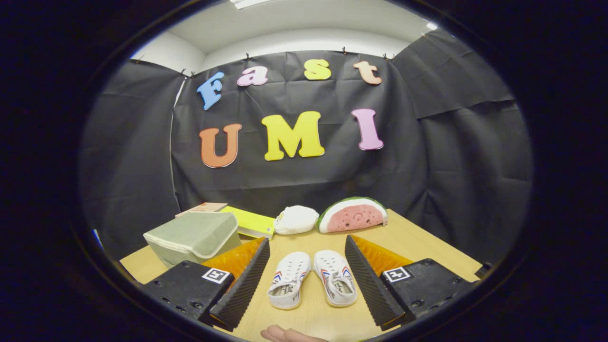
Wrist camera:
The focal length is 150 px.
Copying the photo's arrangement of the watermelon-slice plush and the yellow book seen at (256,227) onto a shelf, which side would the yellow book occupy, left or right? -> left
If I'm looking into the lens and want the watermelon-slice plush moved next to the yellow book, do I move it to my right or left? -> right
